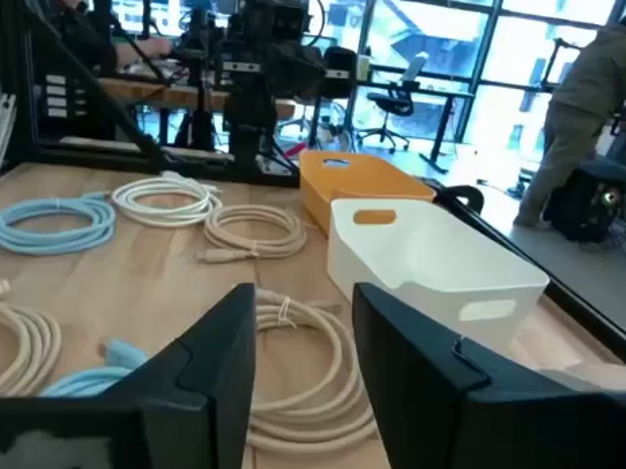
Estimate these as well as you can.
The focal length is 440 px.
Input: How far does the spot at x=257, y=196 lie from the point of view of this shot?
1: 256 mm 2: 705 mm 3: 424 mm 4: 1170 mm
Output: 2: 705 mm
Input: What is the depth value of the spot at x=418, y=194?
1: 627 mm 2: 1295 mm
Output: 1: 627 mm
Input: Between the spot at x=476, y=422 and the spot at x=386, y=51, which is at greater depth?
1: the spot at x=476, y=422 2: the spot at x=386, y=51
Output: 2: the spot at x=386, y=51
